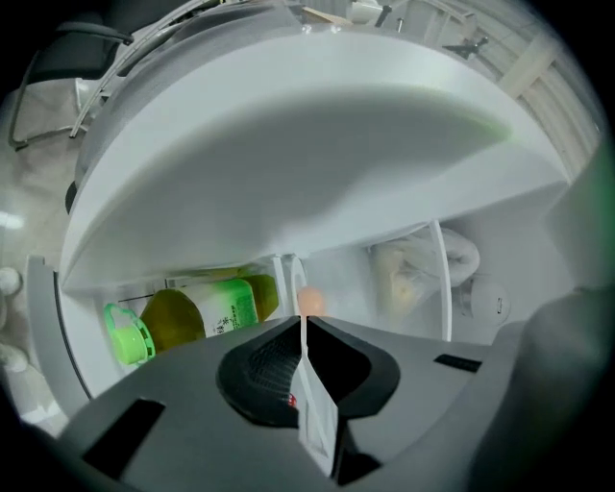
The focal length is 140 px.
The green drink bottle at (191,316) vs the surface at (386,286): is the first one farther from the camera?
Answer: no
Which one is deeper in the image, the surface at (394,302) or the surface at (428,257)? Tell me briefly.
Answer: It's the surface at (394,302).
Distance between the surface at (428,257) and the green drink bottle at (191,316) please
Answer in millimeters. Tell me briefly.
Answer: Straight line: 388 mm.
